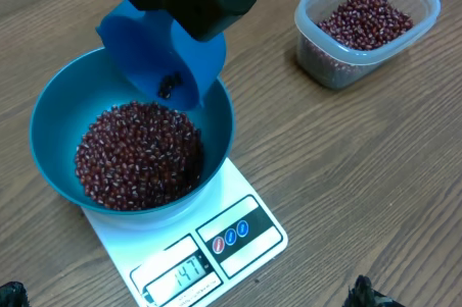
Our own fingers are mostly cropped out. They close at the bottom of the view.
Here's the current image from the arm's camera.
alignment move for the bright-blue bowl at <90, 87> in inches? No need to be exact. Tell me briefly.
Slide 4 inches left and 1 inch up.
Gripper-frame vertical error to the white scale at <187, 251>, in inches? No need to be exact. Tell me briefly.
It's 5 inches down.
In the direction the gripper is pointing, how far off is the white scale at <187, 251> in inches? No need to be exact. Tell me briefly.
It's 7 inches.
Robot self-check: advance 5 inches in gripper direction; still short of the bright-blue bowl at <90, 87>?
Yes
